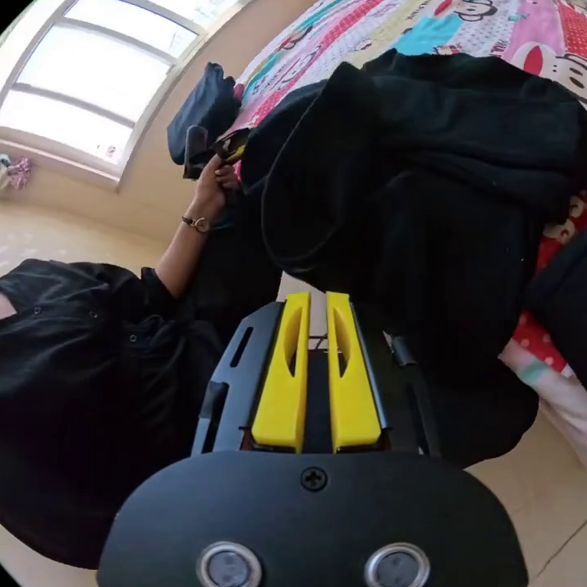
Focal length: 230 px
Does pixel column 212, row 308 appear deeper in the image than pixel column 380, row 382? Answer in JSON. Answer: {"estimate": true}
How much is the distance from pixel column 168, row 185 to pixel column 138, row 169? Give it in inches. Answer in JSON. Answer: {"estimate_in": 10.2}
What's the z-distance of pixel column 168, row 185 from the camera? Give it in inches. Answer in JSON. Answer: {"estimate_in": 57.8}
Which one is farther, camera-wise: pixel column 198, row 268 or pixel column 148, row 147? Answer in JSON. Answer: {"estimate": "pixel column 148, row 147"}
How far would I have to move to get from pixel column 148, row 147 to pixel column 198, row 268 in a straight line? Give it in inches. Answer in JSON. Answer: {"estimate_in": 56.4}
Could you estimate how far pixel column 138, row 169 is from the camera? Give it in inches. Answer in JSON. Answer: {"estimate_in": 50.8}
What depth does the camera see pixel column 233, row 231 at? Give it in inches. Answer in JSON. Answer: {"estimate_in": 20.2}
